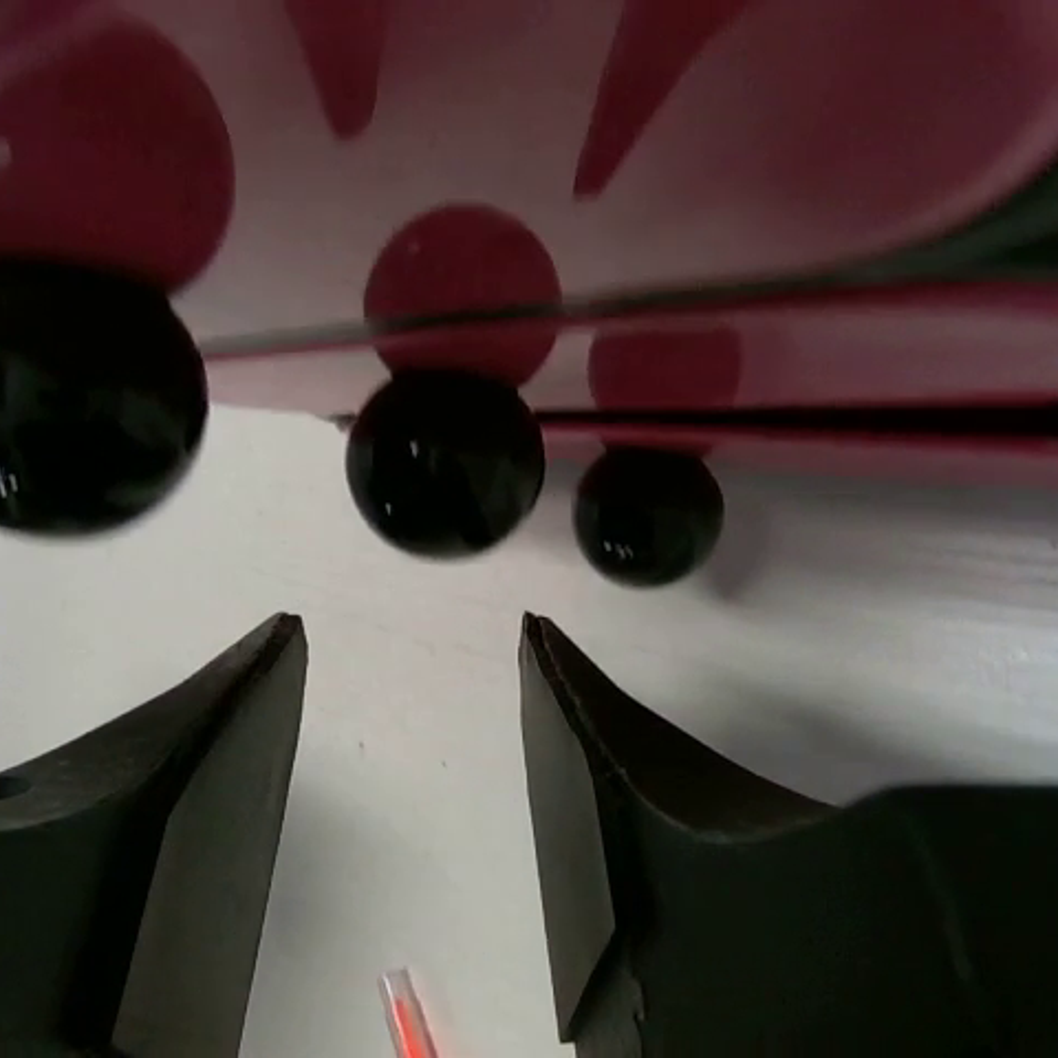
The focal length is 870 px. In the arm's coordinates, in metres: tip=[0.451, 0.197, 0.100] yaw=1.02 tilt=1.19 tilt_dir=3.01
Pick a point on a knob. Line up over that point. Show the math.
Knob: pixel (54, 384)
Where the gripper would land: (672, 644)
Offset right in the image ≈ 0.027 m, after correcting for the viewing angle (in raw pixels, the point is left of the landing spot)
Offset up in the image ≈ 0.023 m
Image right, in the arm's axes = (cos(yaw), sin(yaw)) = (cos(1.02), sin(1.02)) = (0.523, 0.852)
Image up, in the arm's axes = (-sin(yaw), cos(yaw)) = (-0.852, 0.523)
Move = offset right × image right + offset up × image up = 0.027 × (0.523, 0.852) + 0.023 × (-0.852, 0.523) = (-0.005, 0.035) m
New position = tip + move = (0.451, 0.197) + (-0.005, 0.035) = (0.446, 0.232) m
Distance to move = √((-0.005)² + 0.035²) = 0.035 m
Lined up already (within 0.02 m)? 0.035 ≥ 0.02, so no
